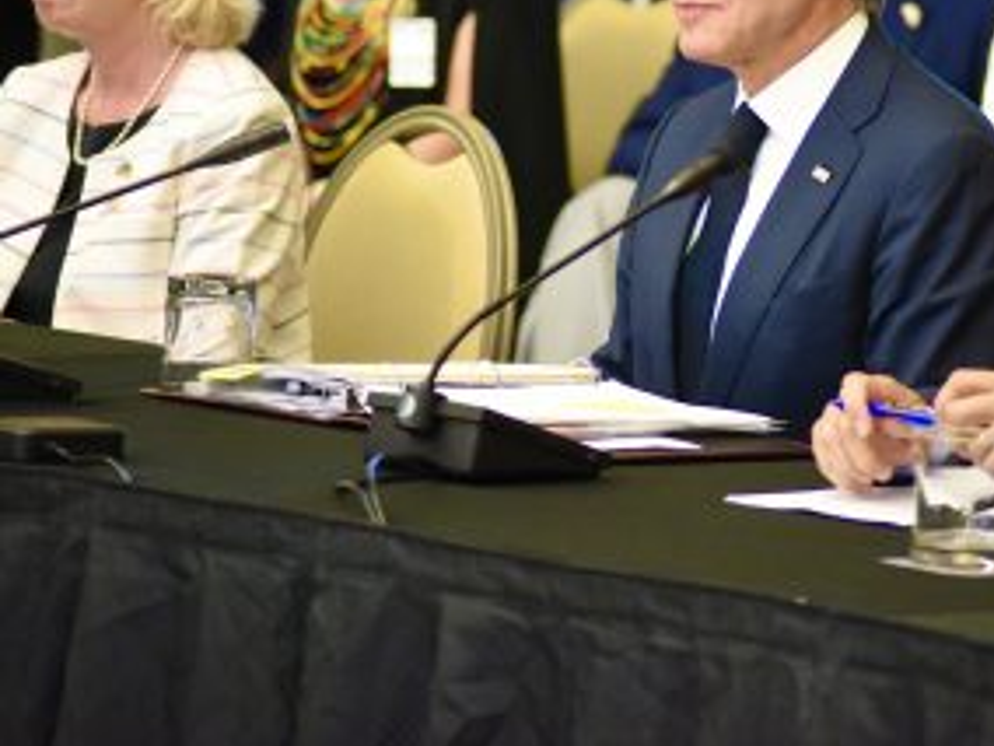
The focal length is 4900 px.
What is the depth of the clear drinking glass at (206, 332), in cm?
576.3
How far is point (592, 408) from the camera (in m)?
5.032
